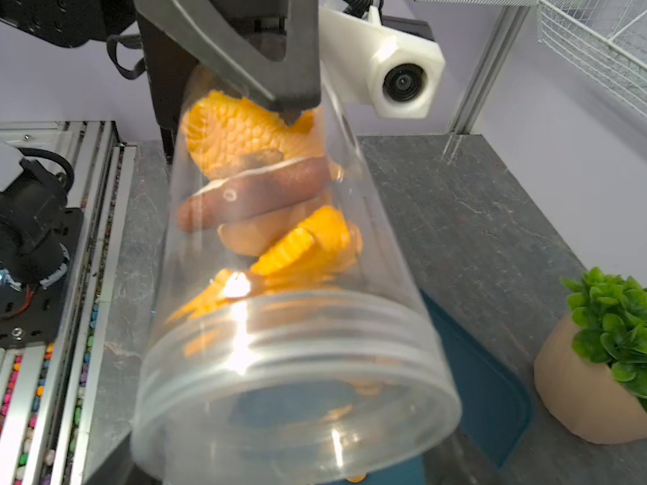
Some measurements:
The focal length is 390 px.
Prompt: What distance is the potted plant from the camera at? Answer in mm.
Response: 342mm

Prompt: left/right distance from the fingertips to the potted plant
Answer in mm.
Response: 302mm to the right

